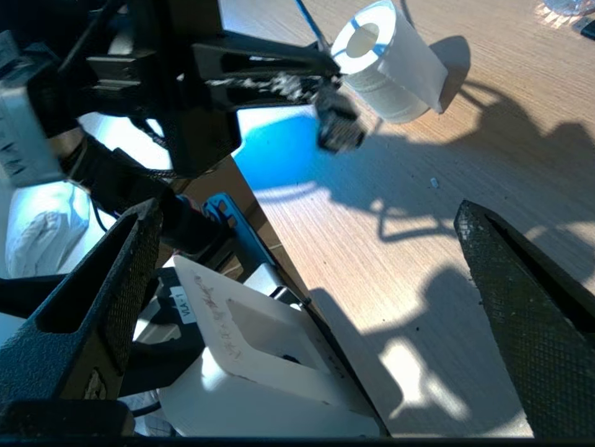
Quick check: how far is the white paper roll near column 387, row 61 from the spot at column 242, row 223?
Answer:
Approx. 38.2 centimetres
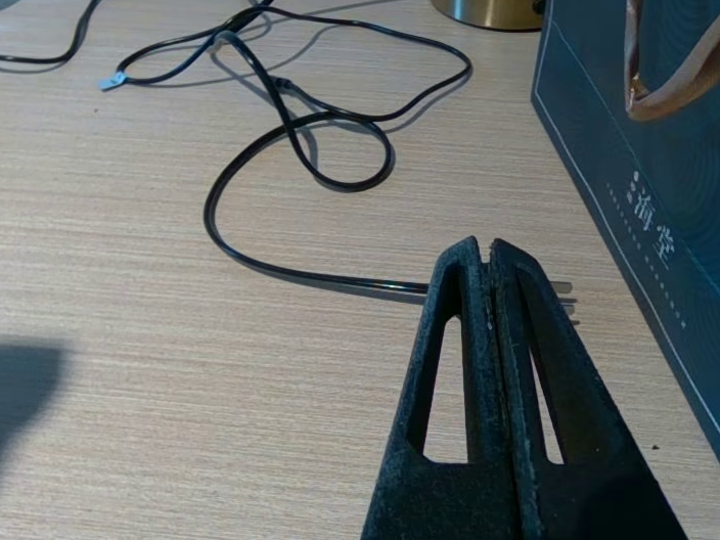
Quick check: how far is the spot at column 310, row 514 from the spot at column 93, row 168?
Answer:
Approx. 23.8 centimetres
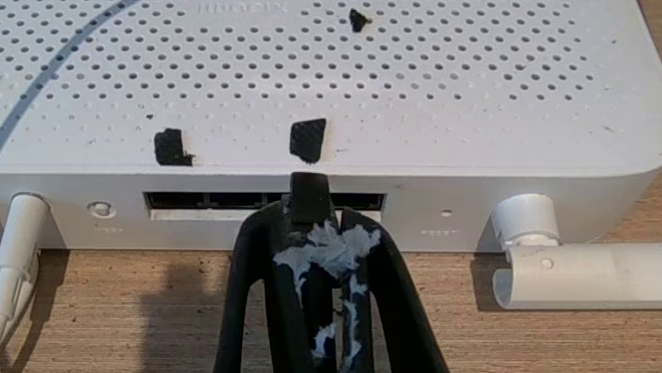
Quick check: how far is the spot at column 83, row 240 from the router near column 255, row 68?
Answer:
Approx. 6.0 centimetres
